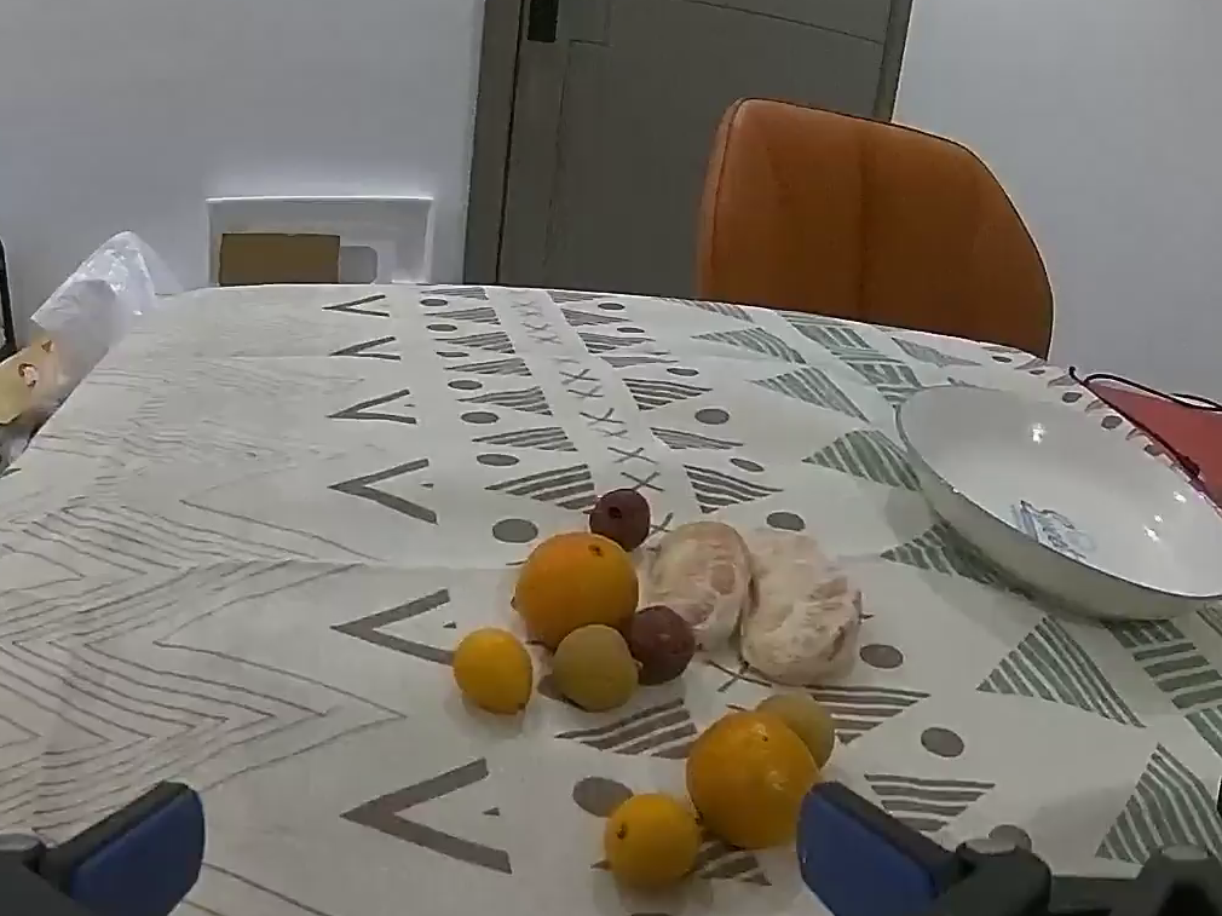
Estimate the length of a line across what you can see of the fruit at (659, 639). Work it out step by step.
Physical span ≈ 2.5 cm
Edge pixels: (647, 606), (674, 678)
Span in pixels = √((674 - 647)² + (678 - 606)²) = 77 px
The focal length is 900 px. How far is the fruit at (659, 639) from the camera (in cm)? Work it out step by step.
Distance from the camera = focal length · physical span / span in pixels = 900 · 2.5 / 77 = 29.2 cm
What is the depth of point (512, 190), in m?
1.71
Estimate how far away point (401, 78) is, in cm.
155.4
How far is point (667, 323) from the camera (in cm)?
59.7
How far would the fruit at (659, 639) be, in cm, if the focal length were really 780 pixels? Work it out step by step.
Distance from the camera = focal length · physical span / span in pixels = 780 · 2.5 / 77 = 25.3 cm
